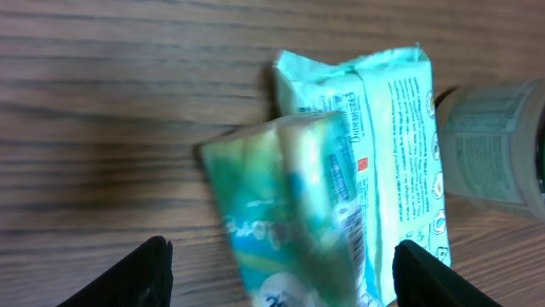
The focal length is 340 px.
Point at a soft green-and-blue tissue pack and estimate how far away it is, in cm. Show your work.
Pixel: (374, 87)
Opposite edges: (352, 60), (376, 292)
Apparent size = √((376 − 352)² + (292 − 60)²) = 233 px
True size ≈ 9.9 cm
Depth = focal length × true size ÷ apparent size = 340 × 9.9 ÷ 233 = 14.4 cm
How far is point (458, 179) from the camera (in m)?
0.17
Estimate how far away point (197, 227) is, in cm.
13.7
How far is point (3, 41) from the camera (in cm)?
10.9
